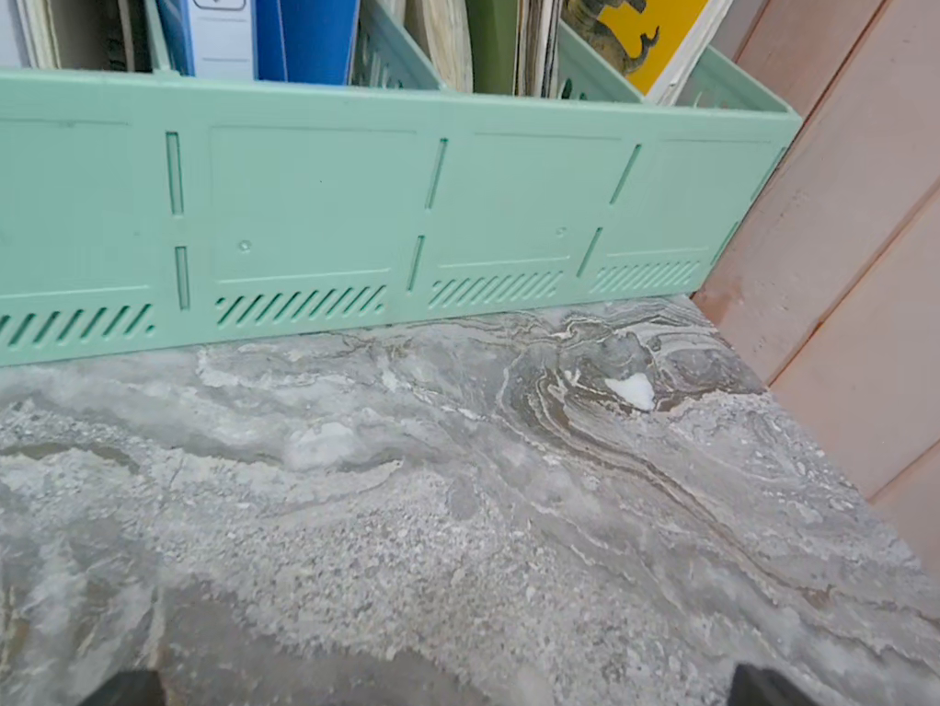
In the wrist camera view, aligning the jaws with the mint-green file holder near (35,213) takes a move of 0.114 m to the left and 0.044 m up.
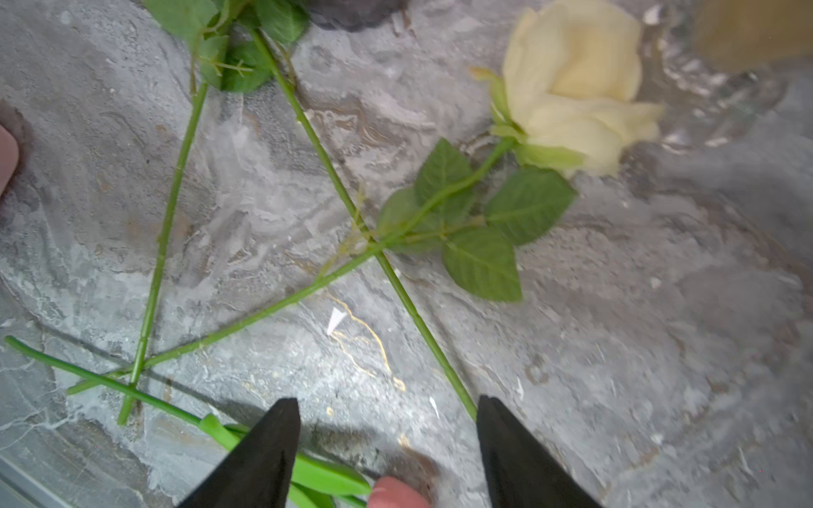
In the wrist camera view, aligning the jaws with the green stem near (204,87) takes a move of 0.134 m to the left and 0.095 m up.
